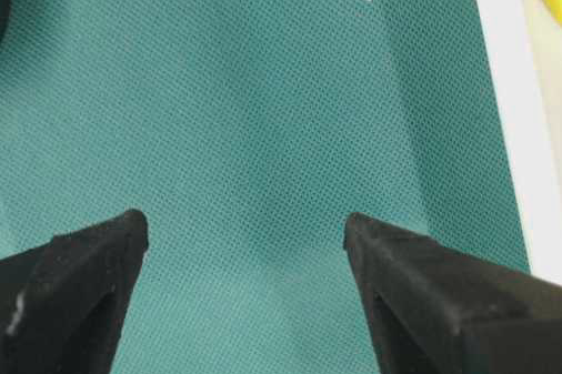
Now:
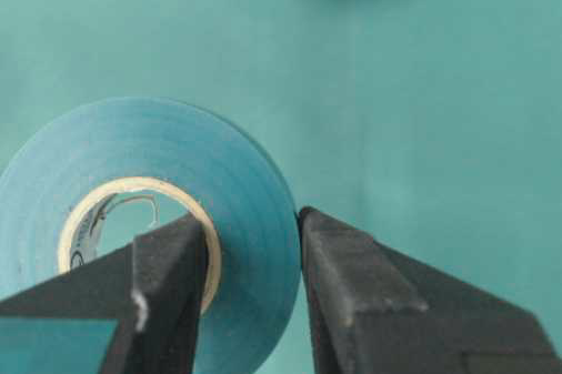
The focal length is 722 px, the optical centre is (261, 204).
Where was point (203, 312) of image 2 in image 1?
moved
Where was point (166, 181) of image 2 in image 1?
out of view
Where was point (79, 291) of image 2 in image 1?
on the gripper
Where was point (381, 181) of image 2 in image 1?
hidden
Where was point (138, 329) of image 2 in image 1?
on the gripper
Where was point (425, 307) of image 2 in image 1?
on the gripper
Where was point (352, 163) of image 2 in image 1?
hidden
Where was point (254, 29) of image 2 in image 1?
out of view
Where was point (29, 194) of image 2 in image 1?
out of view
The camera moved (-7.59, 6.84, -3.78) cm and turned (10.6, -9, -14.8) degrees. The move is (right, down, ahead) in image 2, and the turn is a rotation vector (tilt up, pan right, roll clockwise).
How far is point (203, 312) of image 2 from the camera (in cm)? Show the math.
Same point in image 1: it moved, so can't triangulate
Depth ≈ 14.3 cm
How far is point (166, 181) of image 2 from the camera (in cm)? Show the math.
Same point in image 1: out of view, so can't triangulate
Depth ≈ 14.2 cm
